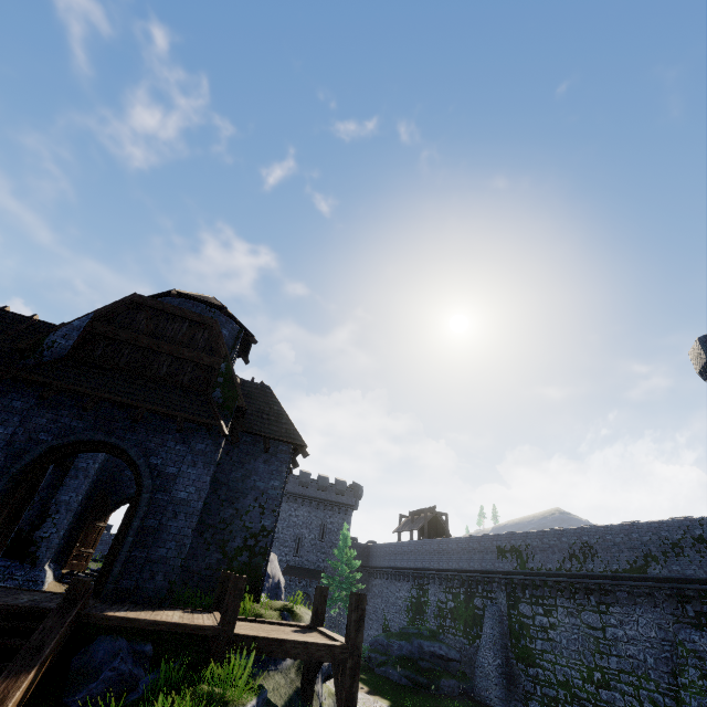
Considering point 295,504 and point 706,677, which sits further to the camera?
point 295,504

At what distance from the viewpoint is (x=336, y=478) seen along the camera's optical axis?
158 feet

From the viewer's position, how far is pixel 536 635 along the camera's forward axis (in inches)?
911

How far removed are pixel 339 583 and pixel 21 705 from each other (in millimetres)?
34818

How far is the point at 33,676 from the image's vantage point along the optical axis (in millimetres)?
5426

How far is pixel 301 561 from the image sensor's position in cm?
4216

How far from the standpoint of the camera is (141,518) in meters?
9.81

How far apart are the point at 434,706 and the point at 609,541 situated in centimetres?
1424

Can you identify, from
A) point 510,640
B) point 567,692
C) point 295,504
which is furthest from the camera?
point 295,504

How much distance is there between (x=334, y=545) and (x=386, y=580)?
735cm

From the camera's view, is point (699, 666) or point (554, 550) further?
point (554, 550)

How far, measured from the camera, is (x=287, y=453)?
15.4 meters

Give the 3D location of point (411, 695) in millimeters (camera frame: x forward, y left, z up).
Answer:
(22625, -3712, -21883)

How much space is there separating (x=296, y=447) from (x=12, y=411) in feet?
31.1

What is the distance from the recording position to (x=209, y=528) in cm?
1302

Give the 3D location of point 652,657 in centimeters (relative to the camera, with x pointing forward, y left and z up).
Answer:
(1738, -1469, -1496)

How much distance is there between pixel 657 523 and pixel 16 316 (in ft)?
106

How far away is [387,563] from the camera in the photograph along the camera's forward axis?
42.2 metres

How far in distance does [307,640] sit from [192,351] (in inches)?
370

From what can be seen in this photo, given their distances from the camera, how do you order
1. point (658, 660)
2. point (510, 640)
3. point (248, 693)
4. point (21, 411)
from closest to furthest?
point (248, 693) → point (21, 411) → point (658, 660) → point (510, 640)

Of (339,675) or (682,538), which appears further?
(682,538)

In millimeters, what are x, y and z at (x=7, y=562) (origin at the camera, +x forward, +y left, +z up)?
(14266, 13976, -8448)

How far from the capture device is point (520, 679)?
2319 cm
